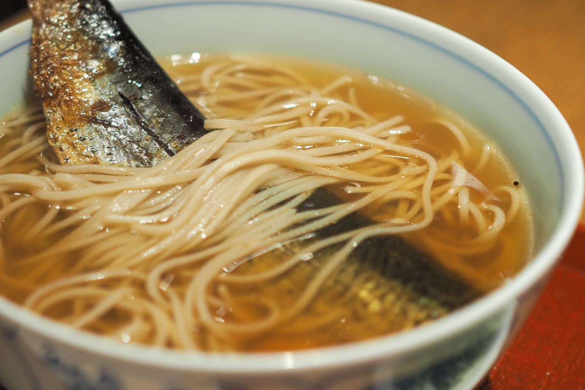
Camera-to-grilled herring fillet at x=161, y=123 range?

Looking through the camera, the grilled herring fillet at x=161, y=123 is about 11.0 inches away.

Camera-to-spot at pixel x=180, y=236 range?

Looking through the camera, the spot at pixel x=180, y=236 is about 10.0 inches away.

Camera-to-spot at pixel x=304, y=294 range?

Looking through the camera, the spot at pixel x=304, y=294 is about 9.5 inches away.

Camera-to-spot at pixel x=184, y=168 range?

Looking through the camera, the spot at pixel x=184, y=168 is about 10.7 inches away.

Camera-to-spot at pixel x=364, y=275 range?

Looking through the camera, the spot at pixel x=364, y=275 is about 9.6 inches away.

From the grilled herring fillet at x=161, y=123, how far is the spot at pixel x=304, y=294?

As the crow flies, the grilled herring fillet at x=161, y=123 to the spot at pixel x=304, y=294 is 2.5 inches.

